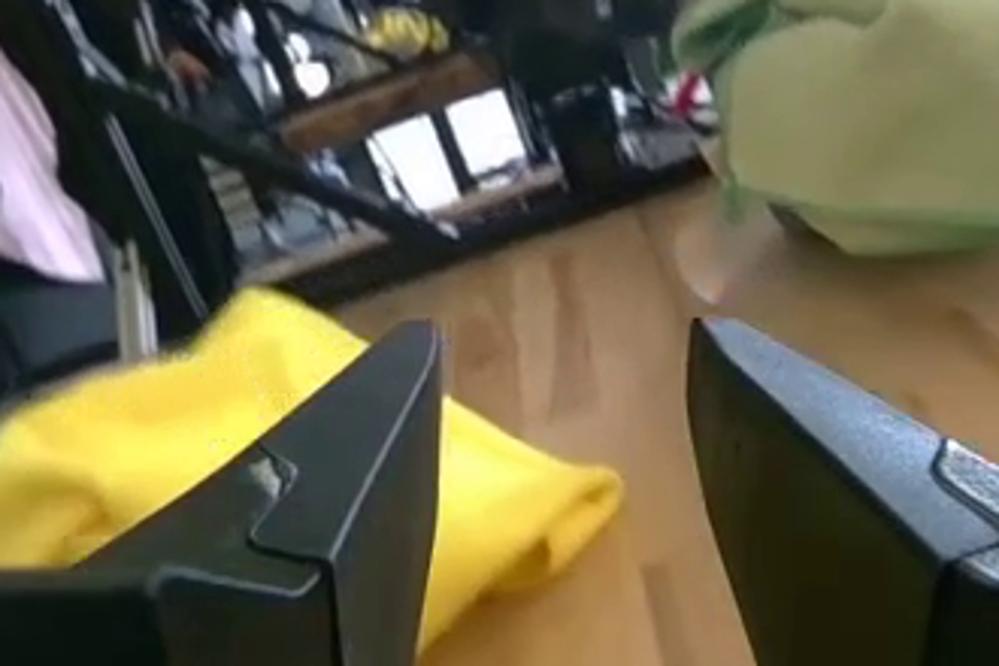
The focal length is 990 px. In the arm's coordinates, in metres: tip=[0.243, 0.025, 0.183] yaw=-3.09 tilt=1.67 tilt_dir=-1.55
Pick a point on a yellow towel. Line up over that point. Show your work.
Yellow towel: at (113, 446)
Going straight down, the gripper lands: below the image
Gap right in the image ≈ -0.166 m
Gap up in the image ≈ 0.186 m
Image right, in the arm's axes = (cos(yaw), sin(yaw)) = (cos(-3.09), sin(-3.09)) = (-0.999, -0.052)
Image up, in the arm's axes = (-sin(yaw), cos(yaw)) = (0.052, -0.999)
Move = gap right · image right + gap up · image up = -0.166 · (-0.999, -0.052) + 0.186 · (0.052, -0.999) = (0.176, -0.177) m
Target = tip + move = (0.243, 0.025) + (0.176, -0.177) = (0.419, -0.152) m
Distance to move = √(0.176² + (-0.177)²) = 0.250 m
Lined up before moving (within 0.02 m)? 0.250 ≥ 0.02, so no
